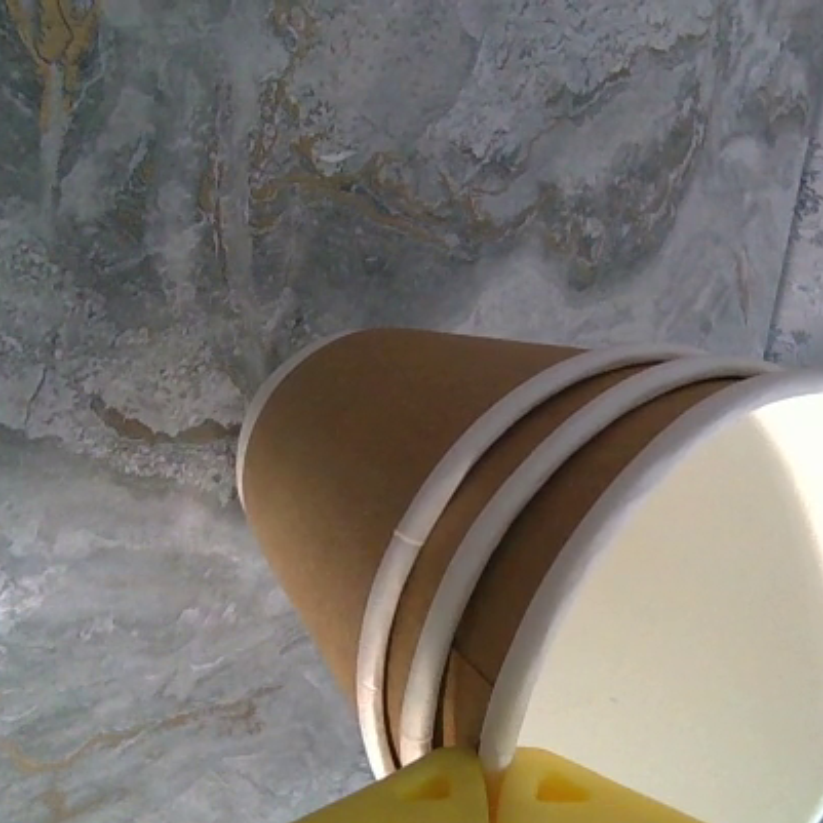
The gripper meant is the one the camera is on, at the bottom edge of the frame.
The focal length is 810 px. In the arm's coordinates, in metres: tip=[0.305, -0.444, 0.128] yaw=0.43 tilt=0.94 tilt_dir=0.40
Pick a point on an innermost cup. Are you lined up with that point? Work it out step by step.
Innermost cup: at (709, 645)
Where the gripper would land, going straight down: (379, 734)
Offset right in the picture ~ 0.053 m
Offset up in the picture ~ -0.009 m (measured parallel to the ground, though from here the point appears above the landing spot)
Picture right, in the arm's axes = (cos(yaw), sin(yaw)) = (cos(0.43), sin(0.43)) = (0.909, 0.417)
Picture up, in the arm's axes = (-sin(yaw), cos(yaw)) = (-0.417, 0.909)
Move = offset right * picture right + offset up * picture up = 0.053 * (0.909, 0.417) + (-0.009) * (-0.417, 0.909) = (0.052, 0.014) m
Goal = tip + move = (0.305, -0.444) + (0.052, 0.014) = (0.357, -0.430) m
Length of the move = sqrt(0.052**2 + 0.014**2) = 0.054 m
Lined up (within 0.02 m)? 0.054 >= 0.02, so no
